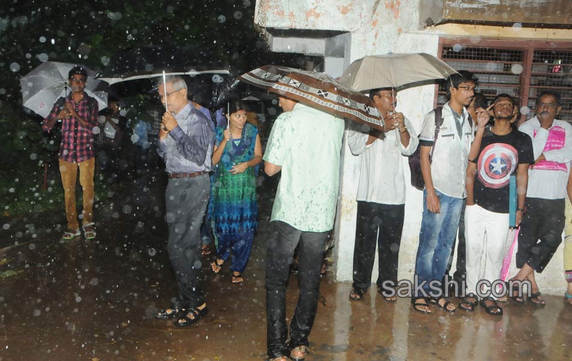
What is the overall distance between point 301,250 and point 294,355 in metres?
0.88

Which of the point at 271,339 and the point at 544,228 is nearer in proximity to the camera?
the point at 271,339

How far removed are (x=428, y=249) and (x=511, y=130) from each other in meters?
1.56

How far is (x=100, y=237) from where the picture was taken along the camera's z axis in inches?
307

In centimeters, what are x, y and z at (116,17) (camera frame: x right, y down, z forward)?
(-323, -310, 986)

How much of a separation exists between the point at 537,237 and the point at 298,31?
3880 millimetres

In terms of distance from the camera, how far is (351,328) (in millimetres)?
5008

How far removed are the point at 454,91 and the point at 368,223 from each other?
5.49 feet

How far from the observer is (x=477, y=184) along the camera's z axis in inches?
222

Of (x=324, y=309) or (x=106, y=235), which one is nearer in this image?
(x=324, y=309)

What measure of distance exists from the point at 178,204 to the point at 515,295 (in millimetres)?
4026

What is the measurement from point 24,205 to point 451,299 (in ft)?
27.3

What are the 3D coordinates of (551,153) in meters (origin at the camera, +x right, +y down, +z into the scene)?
(2.95, -0.30, 5.76)

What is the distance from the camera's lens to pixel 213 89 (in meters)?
5.92

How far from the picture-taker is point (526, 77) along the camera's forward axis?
624 cm

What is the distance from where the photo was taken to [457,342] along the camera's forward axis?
486 centimetres

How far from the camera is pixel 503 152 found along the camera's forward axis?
18.0 feet

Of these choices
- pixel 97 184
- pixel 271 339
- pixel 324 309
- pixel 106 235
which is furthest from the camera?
pixel 97 184

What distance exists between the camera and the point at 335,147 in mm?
4129

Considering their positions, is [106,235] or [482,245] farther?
[106,235]

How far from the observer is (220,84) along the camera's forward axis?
19.2 ft

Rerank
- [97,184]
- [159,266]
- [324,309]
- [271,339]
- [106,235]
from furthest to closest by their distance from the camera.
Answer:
1. [97,184]
2. [106,235]
3. [159,266]
4. [324,309]
5. [271,339]

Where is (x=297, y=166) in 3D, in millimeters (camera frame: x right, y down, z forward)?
(91, -105, 4031)
